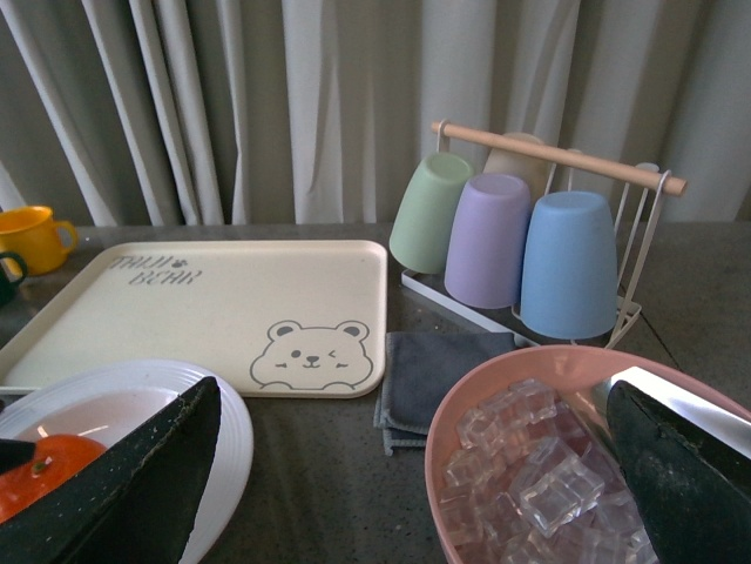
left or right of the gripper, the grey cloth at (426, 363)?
right
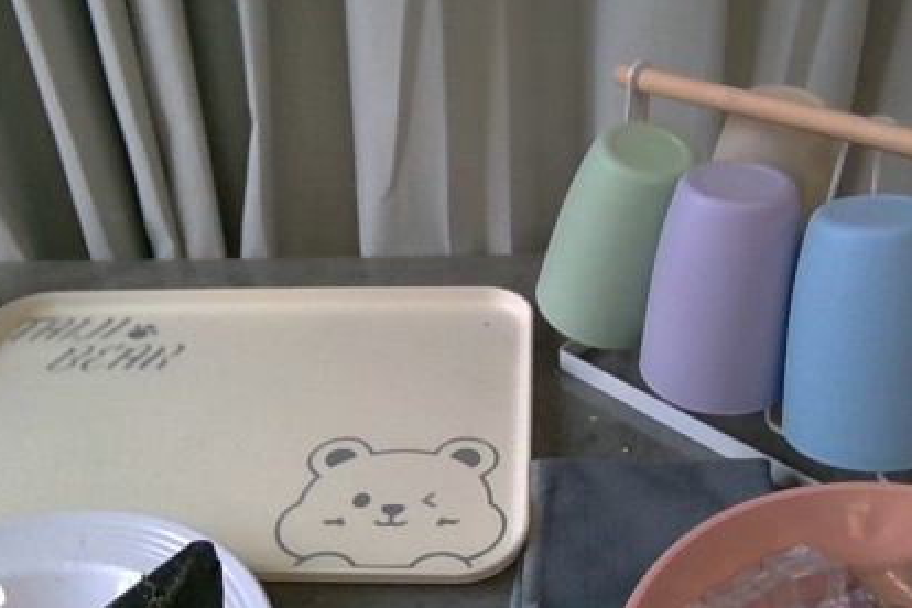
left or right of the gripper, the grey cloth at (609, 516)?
right
